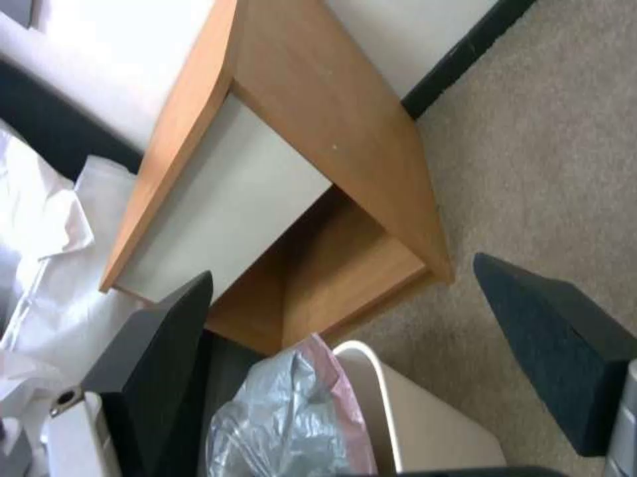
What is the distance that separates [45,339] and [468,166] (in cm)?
76.1

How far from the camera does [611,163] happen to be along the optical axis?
17.72 inches

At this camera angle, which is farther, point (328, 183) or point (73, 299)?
point (73, 299)

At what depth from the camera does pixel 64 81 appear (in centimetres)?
66.7

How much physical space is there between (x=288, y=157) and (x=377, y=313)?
1.154ft

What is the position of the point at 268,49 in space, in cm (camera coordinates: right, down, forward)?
(-6.1, -16.9, 38.0)

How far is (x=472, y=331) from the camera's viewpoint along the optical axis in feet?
1.680

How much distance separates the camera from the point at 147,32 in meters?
0.615

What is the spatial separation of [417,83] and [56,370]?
2.475 feet

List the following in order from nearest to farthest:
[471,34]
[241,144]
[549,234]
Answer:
[241,144], [549,234], [471,34]

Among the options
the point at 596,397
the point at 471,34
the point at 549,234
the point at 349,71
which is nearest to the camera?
the point at 596,397

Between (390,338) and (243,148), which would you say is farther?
(390,338)

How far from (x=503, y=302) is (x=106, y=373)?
11.8 cm

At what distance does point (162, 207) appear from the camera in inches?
16.38

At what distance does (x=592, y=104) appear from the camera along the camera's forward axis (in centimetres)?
48.9

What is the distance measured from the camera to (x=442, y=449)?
0.949 feet

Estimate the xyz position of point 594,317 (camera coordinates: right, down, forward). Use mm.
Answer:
(72, 15, 84)

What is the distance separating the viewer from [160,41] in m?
0.627

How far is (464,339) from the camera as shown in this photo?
518 millimetres

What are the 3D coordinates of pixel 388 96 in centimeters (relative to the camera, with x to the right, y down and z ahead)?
(14.5, -23.0, 68.7)

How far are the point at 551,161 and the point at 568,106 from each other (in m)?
0.074

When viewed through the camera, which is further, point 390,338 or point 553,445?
point 390,338

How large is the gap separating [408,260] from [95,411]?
51.9cm
